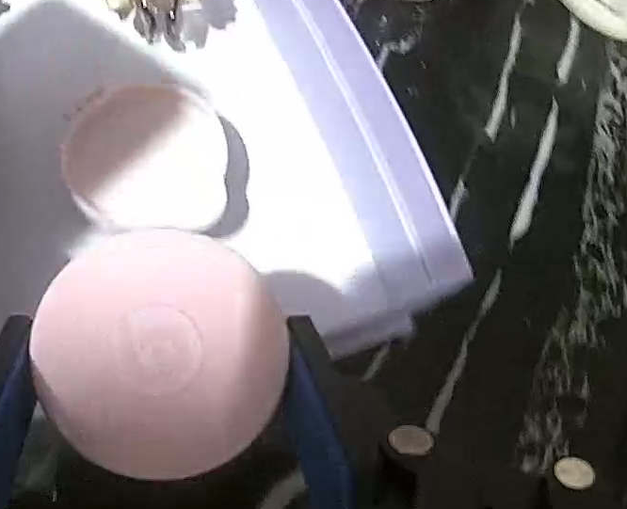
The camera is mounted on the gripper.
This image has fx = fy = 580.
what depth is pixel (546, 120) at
26.8 cm, roughly.

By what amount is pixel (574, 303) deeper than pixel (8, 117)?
By about 3.1 cm.

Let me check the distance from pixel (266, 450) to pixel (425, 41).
Somewhere around 19.8 cm.

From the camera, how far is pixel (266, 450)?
19.5 cm from the camera.

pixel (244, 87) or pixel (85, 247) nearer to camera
That would be pixel (85, 247).

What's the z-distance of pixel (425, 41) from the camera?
The depth is 26.8 cm.

